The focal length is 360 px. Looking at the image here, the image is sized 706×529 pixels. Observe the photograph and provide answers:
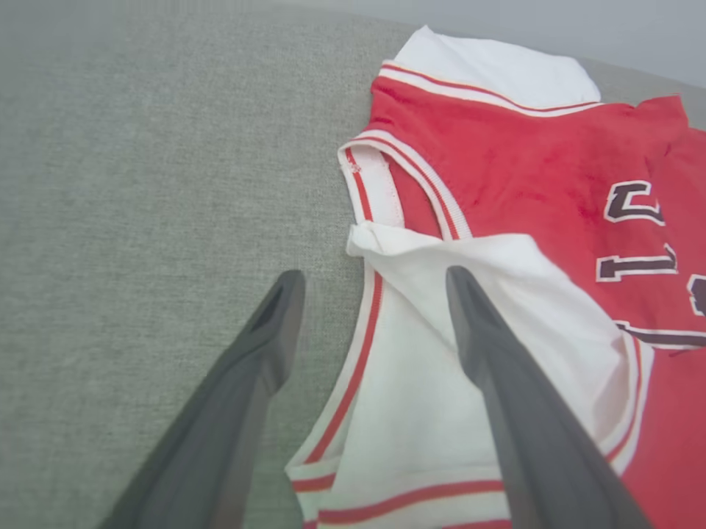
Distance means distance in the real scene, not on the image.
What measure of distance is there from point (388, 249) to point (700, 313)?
17.2 cm

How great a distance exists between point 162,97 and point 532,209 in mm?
212

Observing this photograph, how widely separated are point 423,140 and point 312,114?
68 millimetres

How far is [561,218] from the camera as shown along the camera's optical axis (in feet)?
0.608

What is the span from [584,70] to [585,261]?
0.178 m

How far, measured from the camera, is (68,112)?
0.641 ft

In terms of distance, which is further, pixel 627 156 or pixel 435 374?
pixel 627 156

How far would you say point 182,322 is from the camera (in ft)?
0.493

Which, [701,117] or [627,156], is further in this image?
[701,117]

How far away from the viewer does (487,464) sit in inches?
4.86

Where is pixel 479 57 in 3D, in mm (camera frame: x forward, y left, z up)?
(246, -90, 150)

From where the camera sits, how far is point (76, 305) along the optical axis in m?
0.150

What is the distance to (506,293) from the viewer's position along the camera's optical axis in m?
0.127

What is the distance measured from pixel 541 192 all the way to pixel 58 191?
9.41 inches

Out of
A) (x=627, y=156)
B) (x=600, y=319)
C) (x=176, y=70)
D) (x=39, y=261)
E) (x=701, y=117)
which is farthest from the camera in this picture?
(x=701, y=117)

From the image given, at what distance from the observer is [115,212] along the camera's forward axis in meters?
0.170

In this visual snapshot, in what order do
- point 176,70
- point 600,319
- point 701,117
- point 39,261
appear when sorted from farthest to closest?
point 701,117, point 176,70, point 39,261, point 600,319

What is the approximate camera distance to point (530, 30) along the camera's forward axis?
42.4 cm

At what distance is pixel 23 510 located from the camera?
0.120m

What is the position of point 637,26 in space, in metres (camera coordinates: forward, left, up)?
(0.404, -0.363, 0.308)

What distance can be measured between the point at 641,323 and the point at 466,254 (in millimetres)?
102

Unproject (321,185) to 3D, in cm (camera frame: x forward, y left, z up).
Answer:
(18.6, 1.6, 4.1)

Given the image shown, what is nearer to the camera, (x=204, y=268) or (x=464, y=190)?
(x=204, y=268)
